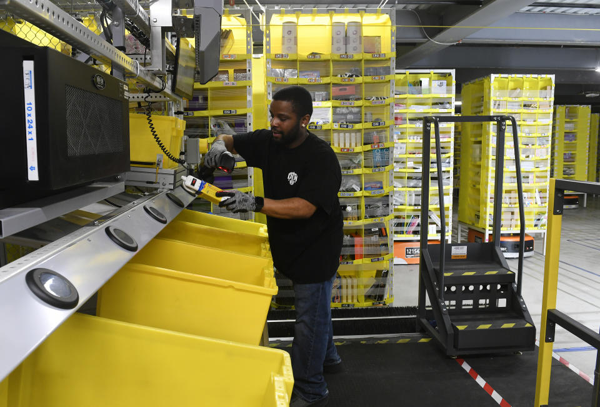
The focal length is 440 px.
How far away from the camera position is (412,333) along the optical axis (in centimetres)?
420

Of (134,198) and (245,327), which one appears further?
(134,198)

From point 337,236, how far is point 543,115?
5.99 meters

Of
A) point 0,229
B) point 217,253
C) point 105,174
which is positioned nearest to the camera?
point 0,229

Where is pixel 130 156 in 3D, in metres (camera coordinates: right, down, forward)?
(-0.92, -0.26, 2.42)

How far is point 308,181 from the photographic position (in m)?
2.60

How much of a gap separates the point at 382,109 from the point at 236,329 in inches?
142

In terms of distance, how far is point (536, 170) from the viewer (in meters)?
7.39

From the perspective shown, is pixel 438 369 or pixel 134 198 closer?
pixel 134 198

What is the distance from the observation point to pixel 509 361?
12.1 ft

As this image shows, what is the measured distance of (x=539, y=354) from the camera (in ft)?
7.66

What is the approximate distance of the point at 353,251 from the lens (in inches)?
187

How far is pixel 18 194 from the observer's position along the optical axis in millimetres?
1128

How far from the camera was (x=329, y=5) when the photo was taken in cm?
778

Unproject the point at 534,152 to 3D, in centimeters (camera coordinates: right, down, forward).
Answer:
(387, -84, 734)

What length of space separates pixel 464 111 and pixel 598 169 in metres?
10.5

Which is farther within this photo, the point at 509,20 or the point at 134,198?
the point at 509,20

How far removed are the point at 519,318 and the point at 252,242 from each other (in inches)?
98.8

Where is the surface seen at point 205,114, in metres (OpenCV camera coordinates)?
(-0.94, -0.89, 4.44)

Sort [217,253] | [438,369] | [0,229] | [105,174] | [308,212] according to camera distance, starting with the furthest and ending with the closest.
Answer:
[438,369]
[308,212]
[217,253]
[105,174]
[0,229]

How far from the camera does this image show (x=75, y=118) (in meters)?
1.23

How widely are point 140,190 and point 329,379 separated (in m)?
1.99

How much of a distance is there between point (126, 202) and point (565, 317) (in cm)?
209
